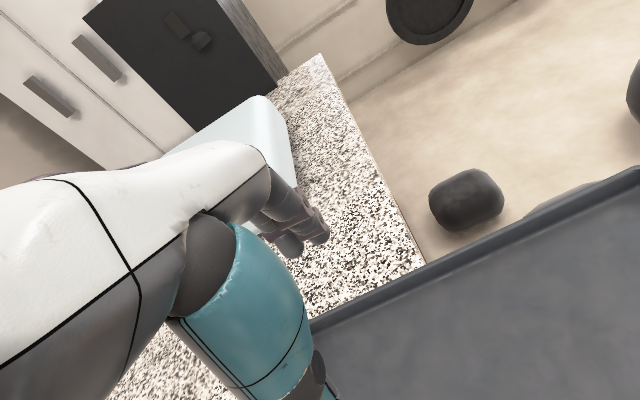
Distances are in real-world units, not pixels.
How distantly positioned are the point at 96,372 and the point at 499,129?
207.3 centimetres

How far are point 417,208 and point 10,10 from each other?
71.32 inches

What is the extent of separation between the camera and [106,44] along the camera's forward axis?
1.24 metres

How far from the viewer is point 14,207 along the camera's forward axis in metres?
0.07

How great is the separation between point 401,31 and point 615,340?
2056 mm

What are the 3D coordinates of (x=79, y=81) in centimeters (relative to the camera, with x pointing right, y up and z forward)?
(-92.5, 45.6, 130.5)

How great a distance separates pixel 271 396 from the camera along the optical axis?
0.11 meters

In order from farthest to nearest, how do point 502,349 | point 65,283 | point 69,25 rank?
point 69,25, point 502,349, point 65,283

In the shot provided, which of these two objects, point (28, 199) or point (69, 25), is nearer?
point (28, 199)

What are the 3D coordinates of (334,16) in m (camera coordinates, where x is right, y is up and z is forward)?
(0.100, 1.264, 2.337)

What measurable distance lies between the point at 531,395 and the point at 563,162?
1.48 metres

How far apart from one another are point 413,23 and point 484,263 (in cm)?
198.0

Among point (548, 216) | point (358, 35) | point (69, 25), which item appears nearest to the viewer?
point (548, 216)

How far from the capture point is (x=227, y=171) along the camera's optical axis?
0.12m

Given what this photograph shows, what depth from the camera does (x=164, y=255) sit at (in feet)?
0.26

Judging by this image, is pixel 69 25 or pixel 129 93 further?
pixel 129 93

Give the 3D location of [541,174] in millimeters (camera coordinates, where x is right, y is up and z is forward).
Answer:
(1010, 116, 1547)

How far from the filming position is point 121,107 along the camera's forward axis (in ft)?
4.60

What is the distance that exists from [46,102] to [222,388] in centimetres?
131.1

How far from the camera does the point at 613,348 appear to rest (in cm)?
37.3

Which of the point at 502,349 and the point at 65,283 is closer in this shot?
the point at 65,283

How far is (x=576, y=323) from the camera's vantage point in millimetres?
403

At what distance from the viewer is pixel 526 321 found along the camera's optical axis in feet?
1.41
